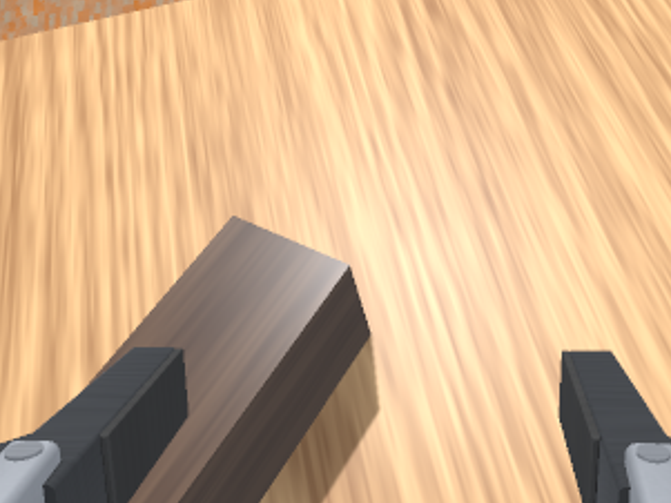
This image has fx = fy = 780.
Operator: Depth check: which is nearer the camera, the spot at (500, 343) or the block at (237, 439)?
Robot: The block at (237, 439).
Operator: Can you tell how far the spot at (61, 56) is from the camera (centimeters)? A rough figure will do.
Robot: 33 centimetres.
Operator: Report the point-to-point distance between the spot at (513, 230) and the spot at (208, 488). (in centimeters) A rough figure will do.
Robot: 12 centimetres.
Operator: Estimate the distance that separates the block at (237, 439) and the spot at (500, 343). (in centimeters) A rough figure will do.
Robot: 8 centimetres.
